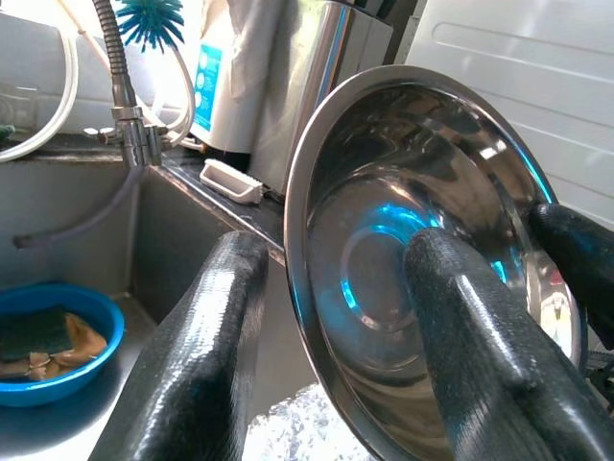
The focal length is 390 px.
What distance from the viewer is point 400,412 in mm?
136

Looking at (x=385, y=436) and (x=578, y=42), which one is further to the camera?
(x=578, y=42)

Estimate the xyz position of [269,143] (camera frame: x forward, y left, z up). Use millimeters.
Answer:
(469, 49, 104)

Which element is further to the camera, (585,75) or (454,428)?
(585,75)

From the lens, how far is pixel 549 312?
180 millimetres

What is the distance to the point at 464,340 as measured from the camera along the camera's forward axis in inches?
2.62

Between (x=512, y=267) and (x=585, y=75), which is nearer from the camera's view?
(x=512, y=267)

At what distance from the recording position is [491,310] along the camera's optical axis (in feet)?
0.212

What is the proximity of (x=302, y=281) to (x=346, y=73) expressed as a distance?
38.1 centimetres

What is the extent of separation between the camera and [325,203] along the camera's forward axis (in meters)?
0.153

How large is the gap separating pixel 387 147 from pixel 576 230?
0.087 meters

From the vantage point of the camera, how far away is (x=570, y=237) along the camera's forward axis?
159 mm

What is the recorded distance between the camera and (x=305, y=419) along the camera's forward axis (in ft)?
0.548

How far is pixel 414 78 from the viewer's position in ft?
0.509

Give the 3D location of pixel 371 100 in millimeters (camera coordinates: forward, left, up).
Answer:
(145, -24, 49)

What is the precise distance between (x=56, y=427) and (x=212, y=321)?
1.426 ft

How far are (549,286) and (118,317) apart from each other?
0.454 meters

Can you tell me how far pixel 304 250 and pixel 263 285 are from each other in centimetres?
2.2

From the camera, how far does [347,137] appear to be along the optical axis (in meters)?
0.147

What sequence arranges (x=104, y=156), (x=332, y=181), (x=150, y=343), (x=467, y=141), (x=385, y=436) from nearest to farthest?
(x=150, y=343) → (x=385, y=436) → (x=332, y=181) → (x=467, y=141) → (x=104, y=156)

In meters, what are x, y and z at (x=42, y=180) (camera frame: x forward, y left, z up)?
(0.421, 0.298, 0.053)

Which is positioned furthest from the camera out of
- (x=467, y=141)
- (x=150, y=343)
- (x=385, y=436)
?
(x=467, y=141)
